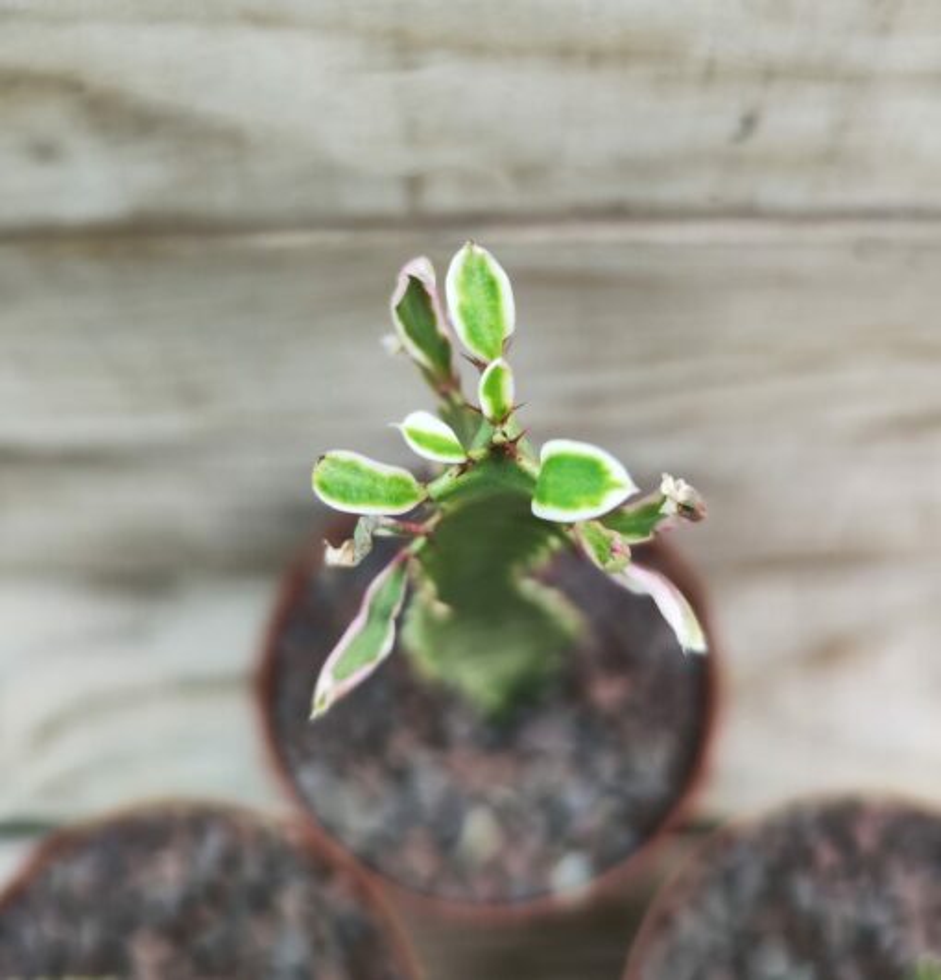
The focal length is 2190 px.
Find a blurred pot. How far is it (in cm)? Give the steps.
Position in the image: (482, 772)
Edge pixels: (268, 742), (707, 753)
Size in the image = √((707 - 268)² + (753 - 742)²) = 439 px
Physical size ≈ 8.6 cm
Depth = focal length · physical size / size in the image = 2190 · 8.6 / 439 = 42.9 cm
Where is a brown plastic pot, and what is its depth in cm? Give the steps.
Position in the image: (397, 665)
Edge pixels: (257, 676), (692, 801)
Size in the image = √((692 - 257)² + (801 - 676)²) = 453 px
Physical size ≈ 8.8 cm
Depth = focal length · physical size / size in the image = 2190 · 8.8 / 453 = 42.5 cm
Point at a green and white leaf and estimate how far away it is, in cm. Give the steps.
Position in the image: (364, 637)
Edge pixels: (318, 717), (404, 556)
Size in the image = √((404 - 318)² + (717 - 556)²) = 183 px
Physical size ≈ 2.8 cm
Depth = focal length · physical size / size in the image = 2190 · 2.8 / 183 = 33.5 cm
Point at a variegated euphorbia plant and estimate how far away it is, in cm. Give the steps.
Position in the image: (484, 512)
Edge pixels: (462, 250), (499, 711)
Size in the image = √((499 - 462)² + (711 - 250)²) = 462 px
Physical size ≈ 7.0 cm
Depth = focal length · physical size / size in the image = 2190 · 7.0 / 462 = 33.2 cm
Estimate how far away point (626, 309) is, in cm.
43.2
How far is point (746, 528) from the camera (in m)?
0.44
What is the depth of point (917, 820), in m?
0.42
